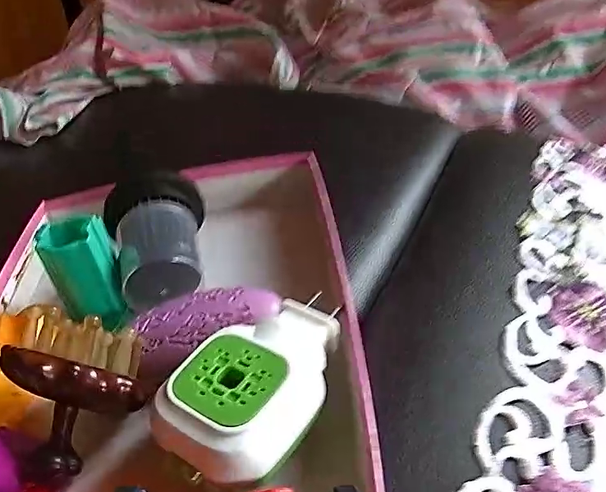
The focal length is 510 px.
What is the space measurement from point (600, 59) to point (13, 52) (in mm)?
1143

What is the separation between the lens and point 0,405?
19.9cm

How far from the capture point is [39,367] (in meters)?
0.16

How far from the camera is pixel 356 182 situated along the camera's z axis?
1.190ft

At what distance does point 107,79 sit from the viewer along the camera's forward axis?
590 millimetres

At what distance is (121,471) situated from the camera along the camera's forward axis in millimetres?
184

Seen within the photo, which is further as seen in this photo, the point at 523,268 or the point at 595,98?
the point at 595,98

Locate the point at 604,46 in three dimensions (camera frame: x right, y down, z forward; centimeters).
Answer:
(40.9, -29.3, 56.0)

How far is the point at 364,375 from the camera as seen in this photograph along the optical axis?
0.18m

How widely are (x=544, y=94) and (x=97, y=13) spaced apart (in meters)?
0.63

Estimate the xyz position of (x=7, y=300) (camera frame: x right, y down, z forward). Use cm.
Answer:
(-17.2, 2.5, 25.9)

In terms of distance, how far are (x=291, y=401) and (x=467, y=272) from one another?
5.99 inches

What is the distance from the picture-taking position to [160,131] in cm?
46.9

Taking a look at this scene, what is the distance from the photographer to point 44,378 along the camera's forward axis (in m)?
0.16

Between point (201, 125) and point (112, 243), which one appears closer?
point (112, 243)

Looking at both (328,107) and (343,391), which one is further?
(328,107)

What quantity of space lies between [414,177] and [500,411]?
0.20 metres

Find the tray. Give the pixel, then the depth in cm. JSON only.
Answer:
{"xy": [355, 364], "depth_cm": 18.6}
